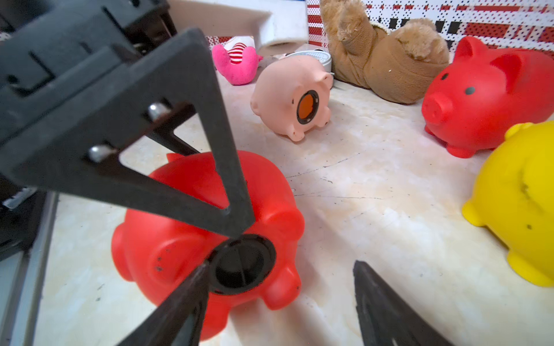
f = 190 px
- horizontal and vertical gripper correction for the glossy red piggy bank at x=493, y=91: 21.2 cm right / 6.7 cm up
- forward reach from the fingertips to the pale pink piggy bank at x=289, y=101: 18.6 cm
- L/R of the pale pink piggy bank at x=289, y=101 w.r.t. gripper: right
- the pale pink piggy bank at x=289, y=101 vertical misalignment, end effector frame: 5.2 cm up
